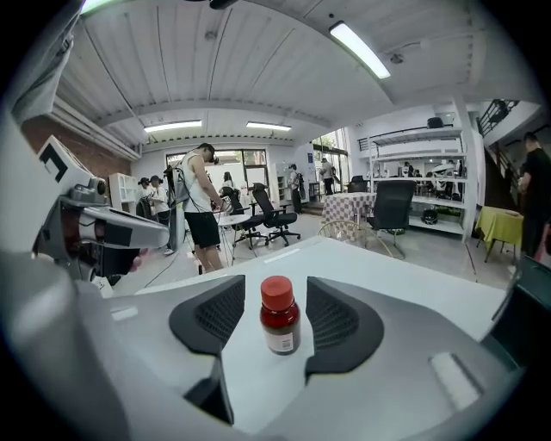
the spot at pixel (384, 183) distance from lens: 1.18 m.
the spot at pixel (287, 116) to the spot at pixel (231, 241) straight line: 3.23 m.
the spot at pixel (329, 265) vs the spot at pixel (253, 152) closest: The spot at pixel (329, 265).
depth reading for the spot at pixel (244, 156): 4.50 m.
the spot at pixel (215, 139) or the spot at pixel (287, 116) nearer camera: The spot at pixel (287, 116).
measured depth of the spot at pixel (231, 241): 2.67 m.
